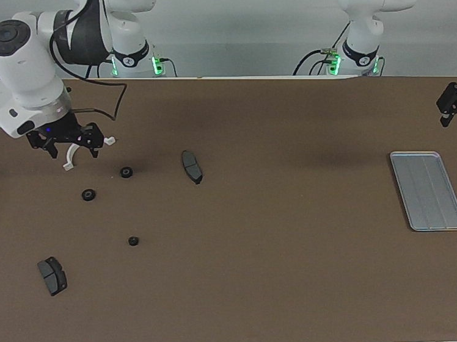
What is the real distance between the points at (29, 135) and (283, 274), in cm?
63.0
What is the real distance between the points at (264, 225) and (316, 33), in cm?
126.0
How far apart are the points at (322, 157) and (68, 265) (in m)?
0.70
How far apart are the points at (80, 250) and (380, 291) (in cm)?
70.3
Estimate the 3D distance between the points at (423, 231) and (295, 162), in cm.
36.6
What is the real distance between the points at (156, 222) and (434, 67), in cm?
183.9
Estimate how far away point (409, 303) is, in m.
0.83
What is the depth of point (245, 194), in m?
0.99
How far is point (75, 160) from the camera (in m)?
1.04
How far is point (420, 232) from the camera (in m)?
0.93
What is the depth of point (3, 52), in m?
0.59
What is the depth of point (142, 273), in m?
0.86
